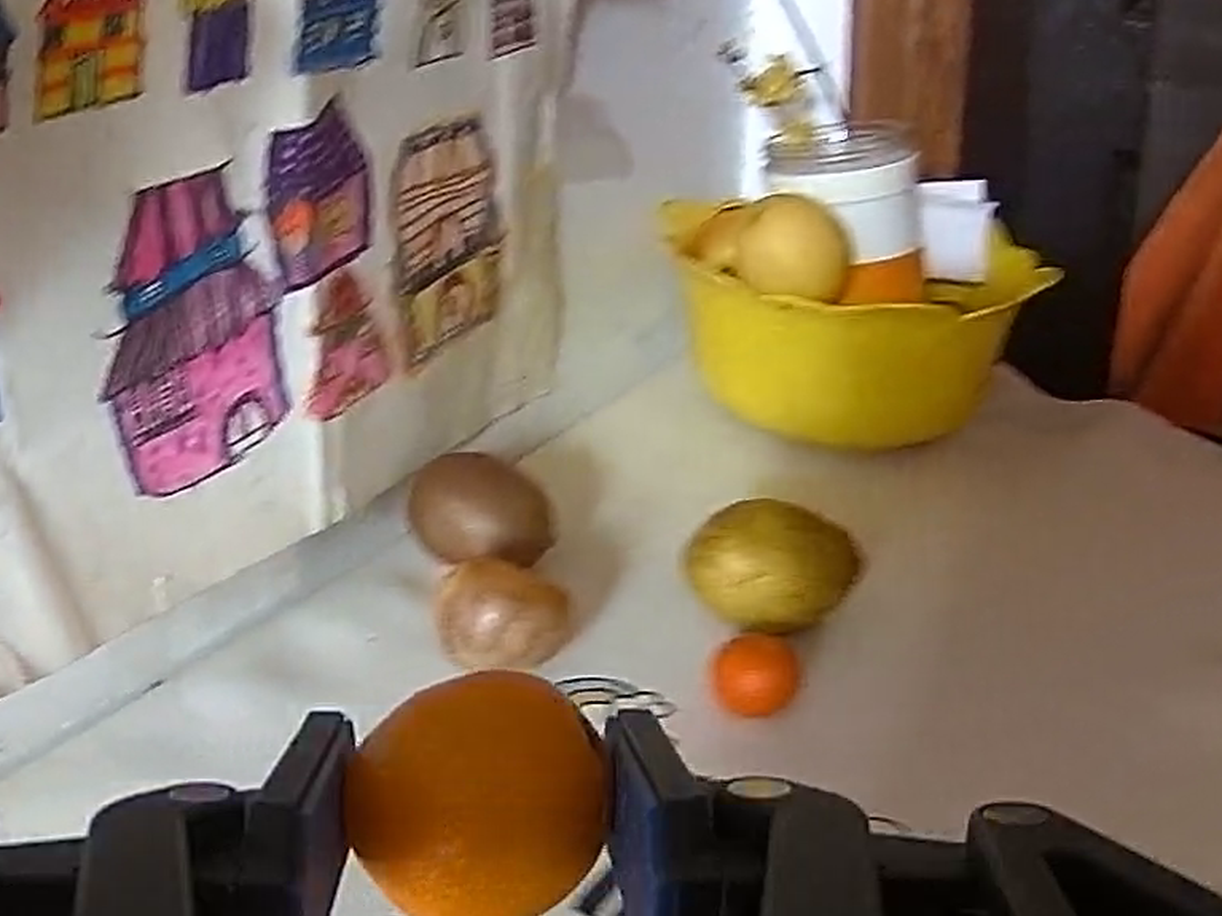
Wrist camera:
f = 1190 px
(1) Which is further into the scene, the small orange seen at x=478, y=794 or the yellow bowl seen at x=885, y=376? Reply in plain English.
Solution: The yellow bowl is farther.
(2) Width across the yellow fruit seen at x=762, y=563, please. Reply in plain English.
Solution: 6.2cm or so.
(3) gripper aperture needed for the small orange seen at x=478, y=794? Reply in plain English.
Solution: 3.2cm, roughly.
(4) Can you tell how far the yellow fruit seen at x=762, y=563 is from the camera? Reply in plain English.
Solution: Depth: 44.6cm.
